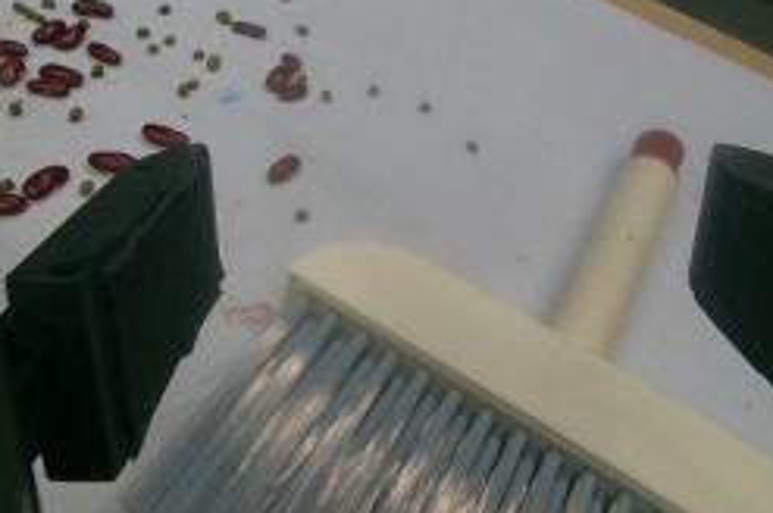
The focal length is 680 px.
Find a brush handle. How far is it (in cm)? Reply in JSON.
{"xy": [599, 292], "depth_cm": 23.7}
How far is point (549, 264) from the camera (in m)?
0.251
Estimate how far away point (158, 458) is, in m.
0.160
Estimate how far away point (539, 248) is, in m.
0.255
